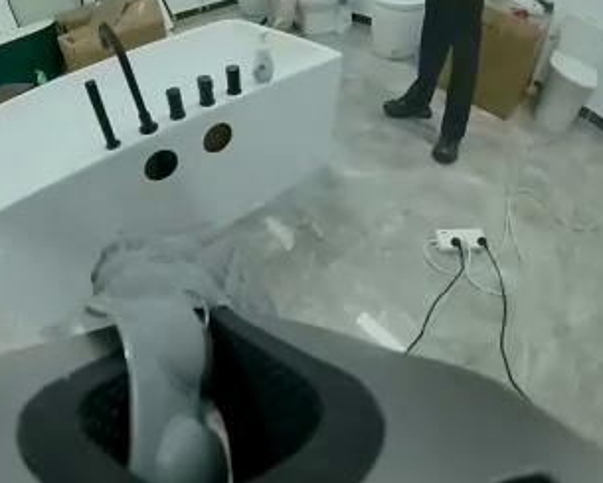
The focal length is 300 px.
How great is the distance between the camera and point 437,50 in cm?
138.4

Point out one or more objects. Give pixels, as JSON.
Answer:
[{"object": "bunched mat", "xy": [147, 266]}]

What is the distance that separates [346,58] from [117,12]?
1.835m

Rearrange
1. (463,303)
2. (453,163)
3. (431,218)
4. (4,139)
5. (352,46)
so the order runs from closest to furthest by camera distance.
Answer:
(4,139) < (463,303) < (431,218) < (453,163) < (352,46)

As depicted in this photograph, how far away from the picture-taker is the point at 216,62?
3.366 feet

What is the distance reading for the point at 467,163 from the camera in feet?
5.118

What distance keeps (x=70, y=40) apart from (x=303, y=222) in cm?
211.9

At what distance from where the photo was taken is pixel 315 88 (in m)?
1.020

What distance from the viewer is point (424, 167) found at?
59.62 inches

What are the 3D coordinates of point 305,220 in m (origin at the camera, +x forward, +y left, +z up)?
(1.276, -0.018, 0.085)

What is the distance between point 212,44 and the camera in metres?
1.096

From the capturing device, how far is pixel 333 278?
1.151 m

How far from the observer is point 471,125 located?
5.787 ft

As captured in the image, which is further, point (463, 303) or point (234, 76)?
point (463, 303)

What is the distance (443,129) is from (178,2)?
10.966ft

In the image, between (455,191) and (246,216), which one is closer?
(246,216)

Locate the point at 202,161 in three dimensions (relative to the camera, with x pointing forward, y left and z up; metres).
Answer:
(0.870, 0.301, 0.244)

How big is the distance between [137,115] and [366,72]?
1900mm
